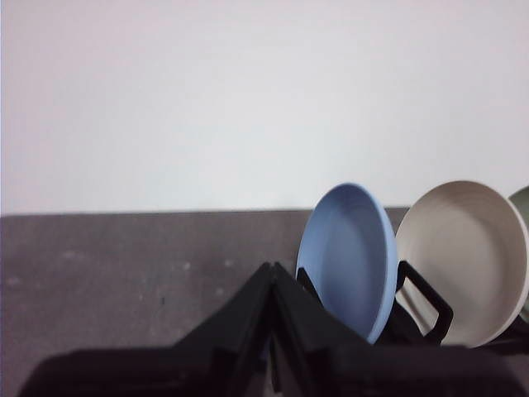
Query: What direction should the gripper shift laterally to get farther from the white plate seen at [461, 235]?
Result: left
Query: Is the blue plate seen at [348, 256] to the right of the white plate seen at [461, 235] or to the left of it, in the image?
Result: left
